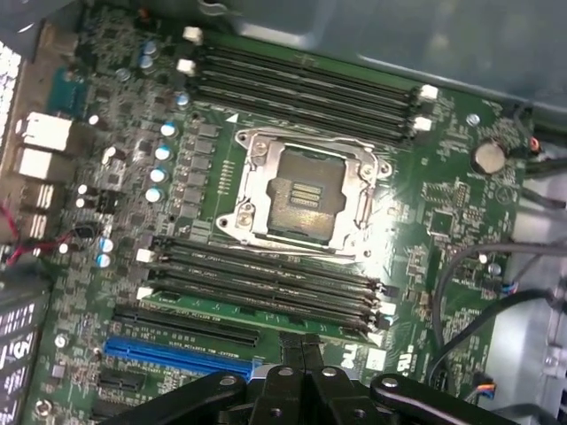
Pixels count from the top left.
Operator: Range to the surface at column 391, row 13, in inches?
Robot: 7 in
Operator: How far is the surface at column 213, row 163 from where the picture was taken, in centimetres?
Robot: 22 cm
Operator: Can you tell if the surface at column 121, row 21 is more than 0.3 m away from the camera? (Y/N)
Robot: N
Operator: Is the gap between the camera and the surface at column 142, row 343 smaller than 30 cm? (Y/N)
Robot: Y
